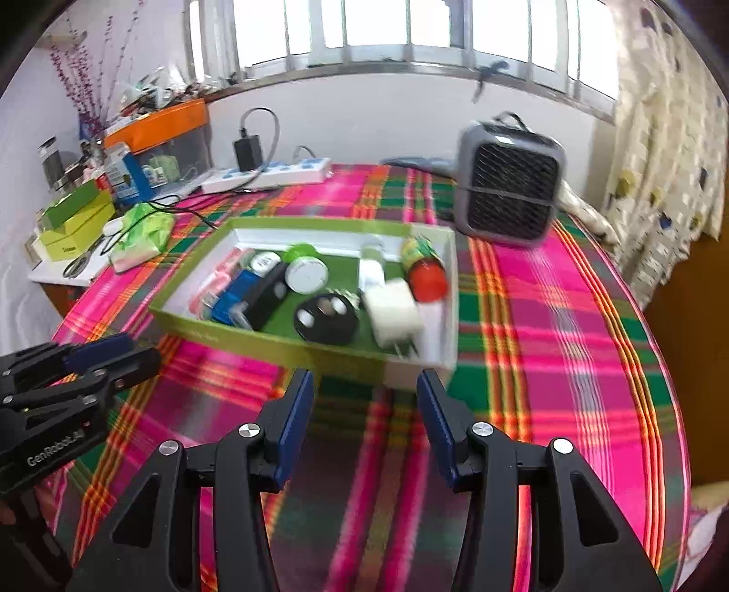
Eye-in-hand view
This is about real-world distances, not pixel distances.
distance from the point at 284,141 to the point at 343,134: 15 centimetres.
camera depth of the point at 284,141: 59 centimetres.
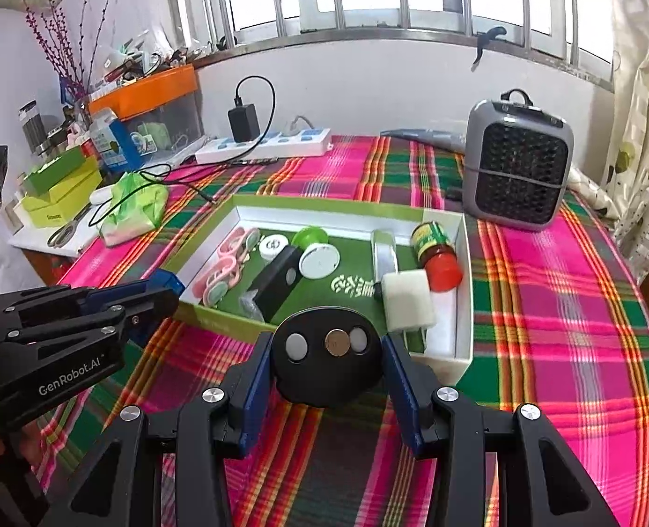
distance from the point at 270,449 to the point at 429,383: 12 centimetres.
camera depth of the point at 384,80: 53 centimetres.
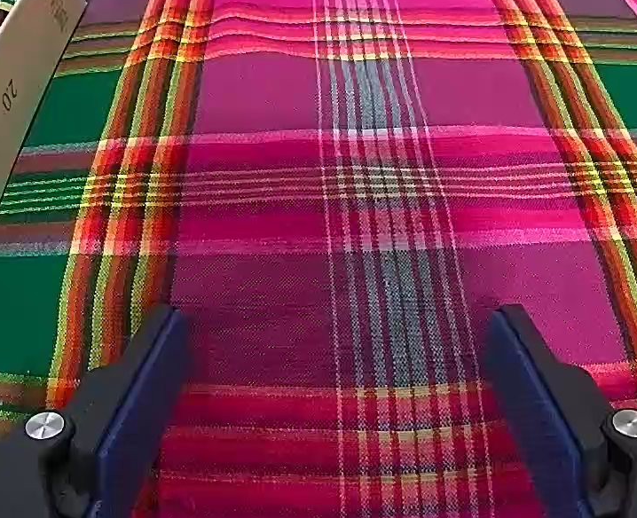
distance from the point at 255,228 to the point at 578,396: 9 centimetres.
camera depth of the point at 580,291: 13 centimetres.
